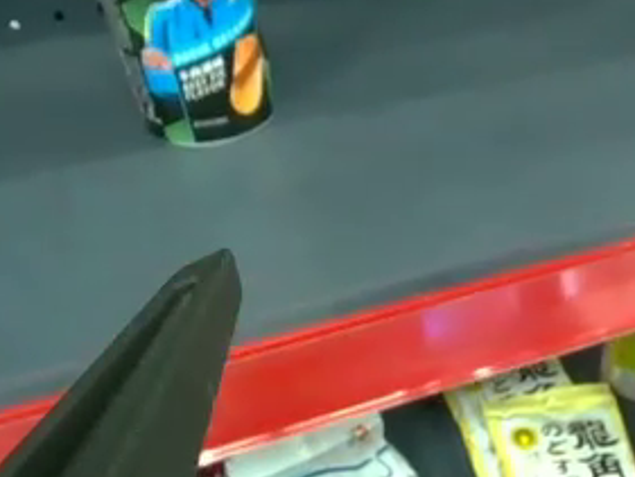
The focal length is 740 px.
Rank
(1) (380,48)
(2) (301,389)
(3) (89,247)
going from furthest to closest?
(1) (380,48) → (3) (89,247) → (2) (301,389)

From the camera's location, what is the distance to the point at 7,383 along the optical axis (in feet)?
0.920

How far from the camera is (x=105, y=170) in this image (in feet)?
1.273

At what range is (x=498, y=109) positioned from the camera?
38.3 cm

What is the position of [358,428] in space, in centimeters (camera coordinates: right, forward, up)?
(3.8, 67.1, -17.3)

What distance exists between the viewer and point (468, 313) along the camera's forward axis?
0.283 meters

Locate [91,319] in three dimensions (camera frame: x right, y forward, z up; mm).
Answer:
(-82, 301, -32)

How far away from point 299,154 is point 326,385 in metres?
0.131

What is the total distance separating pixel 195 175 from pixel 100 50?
165 mm

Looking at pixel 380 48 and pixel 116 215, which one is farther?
pixel 380 48

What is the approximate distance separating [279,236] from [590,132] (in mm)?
161

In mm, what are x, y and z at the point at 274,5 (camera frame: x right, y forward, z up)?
(-24, 519, 151)

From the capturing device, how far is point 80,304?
0.310 meters

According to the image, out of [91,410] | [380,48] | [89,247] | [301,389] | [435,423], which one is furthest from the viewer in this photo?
[435,423]

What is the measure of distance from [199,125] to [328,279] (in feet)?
0.406

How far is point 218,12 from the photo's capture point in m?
0.352

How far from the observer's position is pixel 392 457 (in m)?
0.644

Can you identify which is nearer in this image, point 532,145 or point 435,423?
point 532,145

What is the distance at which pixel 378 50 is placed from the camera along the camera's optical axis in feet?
1.480

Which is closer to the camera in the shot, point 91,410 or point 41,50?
point 91,410

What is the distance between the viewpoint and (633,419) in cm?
67.2

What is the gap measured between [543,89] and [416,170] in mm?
100

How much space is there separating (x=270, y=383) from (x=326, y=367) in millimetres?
21
